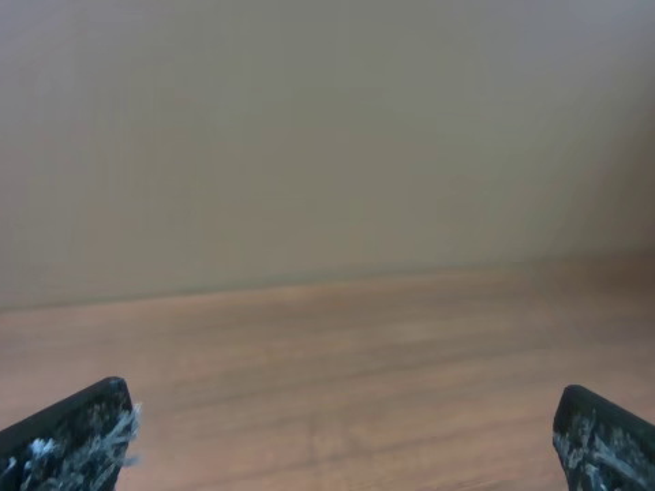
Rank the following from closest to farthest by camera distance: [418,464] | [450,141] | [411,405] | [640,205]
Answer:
[418,464] → [411,405] → [450,141] → [640,205]

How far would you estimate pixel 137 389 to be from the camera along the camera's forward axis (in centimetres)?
44.6

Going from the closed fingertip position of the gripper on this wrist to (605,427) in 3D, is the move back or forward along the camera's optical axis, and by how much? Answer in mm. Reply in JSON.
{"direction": "back", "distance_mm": 20}

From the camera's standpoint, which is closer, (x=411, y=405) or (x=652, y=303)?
(x=411, y=405)

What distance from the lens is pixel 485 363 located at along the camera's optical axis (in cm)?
48.1

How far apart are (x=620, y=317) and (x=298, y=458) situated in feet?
1.570

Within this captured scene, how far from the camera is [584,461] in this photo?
82 millimetres

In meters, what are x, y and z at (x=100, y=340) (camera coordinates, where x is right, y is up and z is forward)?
(-0.265, -0.111, 0.528)

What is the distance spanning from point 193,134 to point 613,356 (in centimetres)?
57.3

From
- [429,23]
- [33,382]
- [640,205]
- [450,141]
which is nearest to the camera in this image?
[33,382]

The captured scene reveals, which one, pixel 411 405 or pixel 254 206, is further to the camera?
pixel 254 206

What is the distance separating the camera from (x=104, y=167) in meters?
0.562

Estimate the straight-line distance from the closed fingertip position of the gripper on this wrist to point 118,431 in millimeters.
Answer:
47

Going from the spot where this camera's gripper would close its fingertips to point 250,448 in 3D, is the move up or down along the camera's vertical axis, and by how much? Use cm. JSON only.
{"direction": "down", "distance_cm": 13.6}

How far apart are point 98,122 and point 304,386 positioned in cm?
39.5

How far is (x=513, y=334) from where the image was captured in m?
0.537

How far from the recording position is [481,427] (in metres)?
0.391

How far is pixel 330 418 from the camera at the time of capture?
0.407m

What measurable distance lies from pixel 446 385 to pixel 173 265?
0.397 metres

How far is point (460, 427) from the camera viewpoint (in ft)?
1.285

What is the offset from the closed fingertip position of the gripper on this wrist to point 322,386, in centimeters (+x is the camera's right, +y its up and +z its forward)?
(-0.8, -10.9, 35.3)

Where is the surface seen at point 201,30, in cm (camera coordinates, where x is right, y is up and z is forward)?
(-14.9, 25.4, 53.0)

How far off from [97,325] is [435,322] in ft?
1.389

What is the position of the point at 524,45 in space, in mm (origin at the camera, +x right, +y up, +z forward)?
(284, 288, 619)

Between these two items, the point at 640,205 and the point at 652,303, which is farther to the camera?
the point at 640,205

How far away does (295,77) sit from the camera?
571 millimetres

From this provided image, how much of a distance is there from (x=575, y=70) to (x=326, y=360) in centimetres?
56.8
